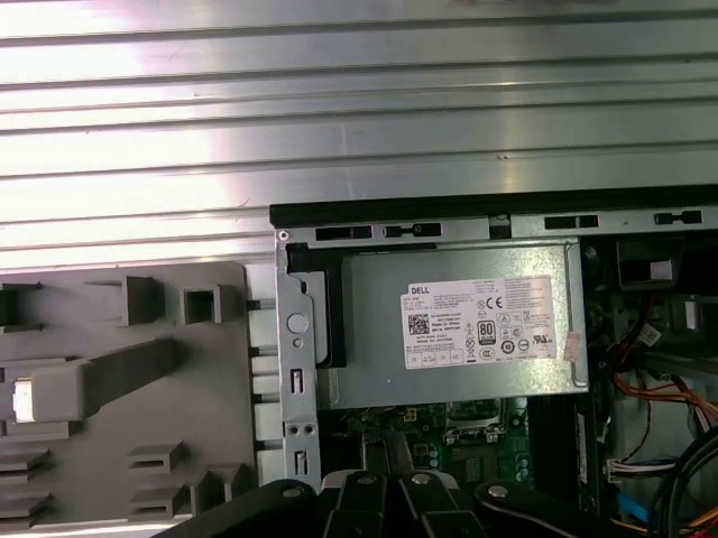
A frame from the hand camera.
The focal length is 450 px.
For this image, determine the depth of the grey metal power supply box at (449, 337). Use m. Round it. About 0.22 m from the camera.
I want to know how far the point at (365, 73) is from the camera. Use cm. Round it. 39 cm or so.
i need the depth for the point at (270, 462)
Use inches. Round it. Approximately 15 in.
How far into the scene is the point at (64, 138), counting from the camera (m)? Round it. Its depth is about 0.38 m.
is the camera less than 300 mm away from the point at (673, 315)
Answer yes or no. no
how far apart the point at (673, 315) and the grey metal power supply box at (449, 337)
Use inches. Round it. Roughly 11 in.
